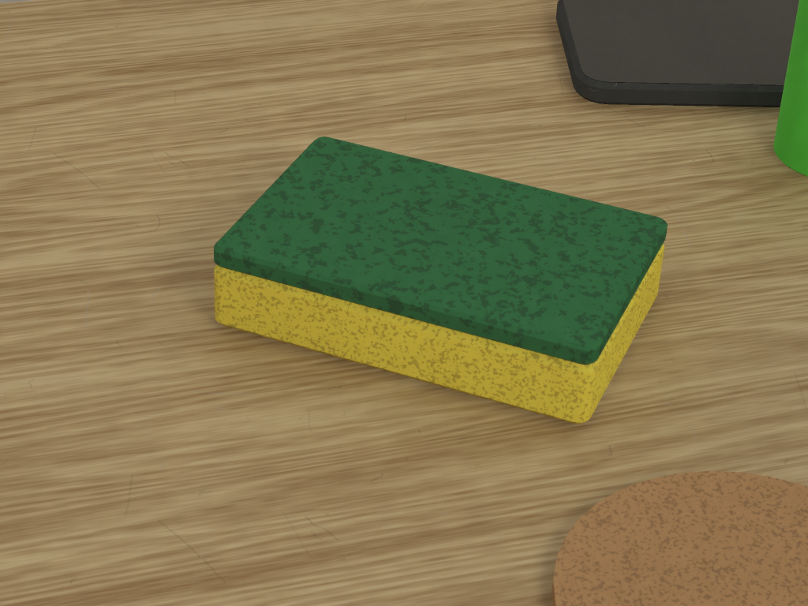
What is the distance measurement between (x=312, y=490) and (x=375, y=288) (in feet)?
0.193

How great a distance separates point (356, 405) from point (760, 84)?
219 mm

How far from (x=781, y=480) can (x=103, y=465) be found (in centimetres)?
16.7

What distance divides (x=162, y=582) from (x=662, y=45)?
0.307m

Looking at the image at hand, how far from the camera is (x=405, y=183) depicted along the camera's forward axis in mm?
521

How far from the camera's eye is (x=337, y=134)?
59.6 centimetres

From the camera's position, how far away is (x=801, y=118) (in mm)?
578

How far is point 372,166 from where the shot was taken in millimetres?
528

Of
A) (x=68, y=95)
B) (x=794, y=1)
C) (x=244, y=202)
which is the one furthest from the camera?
(x=794, y=1)

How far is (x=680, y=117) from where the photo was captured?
0.616 metres

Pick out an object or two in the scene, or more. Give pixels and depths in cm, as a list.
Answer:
- sponge [443,276]: 48.2 cm

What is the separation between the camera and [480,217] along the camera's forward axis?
0.508 metres

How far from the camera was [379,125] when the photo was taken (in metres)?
0.602

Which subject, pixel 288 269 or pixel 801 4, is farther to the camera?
pixel 801 4

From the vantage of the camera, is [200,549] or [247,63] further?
[247,63]

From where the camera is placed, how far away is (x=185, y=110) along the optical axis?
604 millimetres

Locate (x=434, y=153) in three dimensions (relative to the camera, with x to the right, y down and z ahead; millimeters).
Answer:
(10, -48, 588)

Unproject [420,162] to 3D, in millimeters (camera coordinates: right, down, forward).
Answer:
(5, -40, 531)
